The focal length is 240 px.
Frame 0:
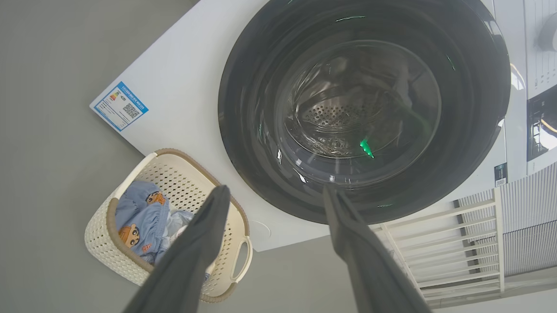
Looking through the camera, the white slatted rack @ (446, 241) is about 1.713 m away.
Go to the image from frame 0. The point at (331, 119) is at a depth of 0.504 m.
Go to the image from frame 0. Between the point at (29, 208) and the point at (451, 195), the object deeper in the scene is the point at (451, 195).
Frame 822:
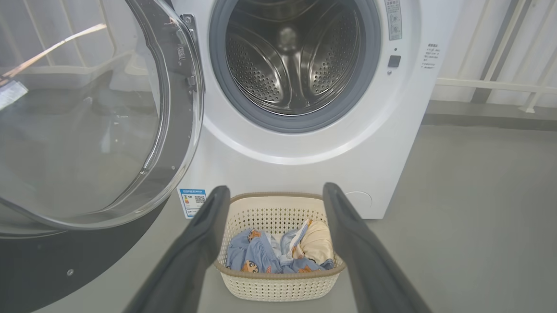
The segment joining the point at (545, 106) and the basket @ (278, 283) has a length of 1.915 m.
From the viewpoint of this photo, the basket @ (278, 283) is 0.454 m away.
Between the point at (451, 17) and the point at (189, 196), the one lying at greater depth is the point at (189, 196).
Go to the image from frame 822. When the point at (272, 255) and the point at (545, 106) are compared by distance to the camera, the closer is the point at (272, 255).
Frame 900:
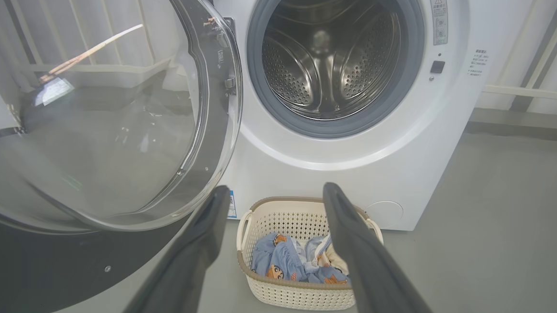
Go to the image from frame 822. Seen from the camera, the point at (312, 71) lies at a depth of 0.519 m.
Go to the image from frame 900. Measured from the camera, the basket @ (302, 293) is 0.448 m away.
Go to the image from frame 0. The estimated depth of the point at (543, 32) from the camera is 0.314 m.
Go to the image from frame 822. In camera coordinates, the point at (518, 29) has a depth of 1.176 m.
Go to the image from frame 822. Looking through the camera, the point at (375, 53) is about 0.463 m away.
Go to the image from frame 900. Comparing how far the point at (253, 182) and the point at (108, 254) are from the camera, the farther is the point at (253, 182).
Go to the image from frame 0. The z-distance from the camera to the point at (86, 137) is 0.482 m.
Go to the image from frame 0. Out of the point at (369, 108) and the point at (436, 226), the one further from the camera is the point at (436, 226).
